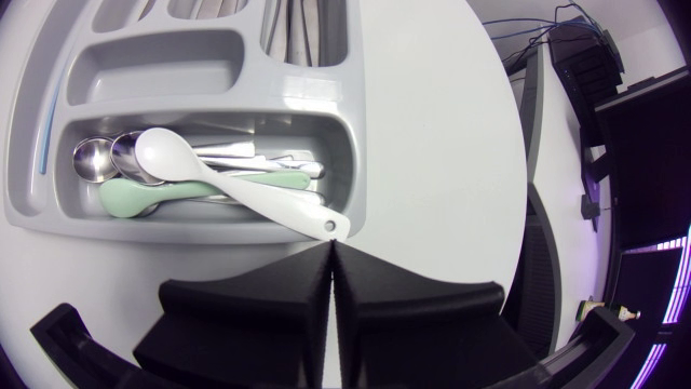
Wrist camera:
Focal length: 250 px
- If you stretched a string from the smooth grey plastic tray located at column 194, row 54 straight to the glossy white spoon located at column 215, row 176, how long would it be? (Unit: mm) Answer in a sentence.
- The straight-line distance between the smooth grey plastic tray located at column 194, row 54 and the glossy white spoon located at column 215, row 176 is 82 millimetres.
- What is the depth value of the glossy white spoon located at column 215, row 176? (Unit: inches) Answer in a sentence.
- Along the camera's viewing axis, the glossy white spoon located at column 215, row 176 is 4.7 inches out.
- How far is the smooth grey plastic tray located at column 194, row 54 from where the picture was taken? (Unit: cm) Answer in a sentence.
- The smooth grey plastic tray located at column 194, row 54 appears at a camera distance of 12.2 centimetres.
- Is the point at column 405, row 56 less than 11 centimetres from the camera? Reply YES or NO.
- NO
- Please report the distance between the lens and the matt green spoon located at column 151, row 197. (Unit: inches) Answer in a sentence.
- The range from the camera to the matt green spoon located at column 151, row 197 is 4.3 inches.
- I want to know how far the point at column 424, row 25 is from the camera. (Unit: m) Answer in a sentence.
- The point at column 424, row 25 lies at roughly 0.228 metres from the camera.
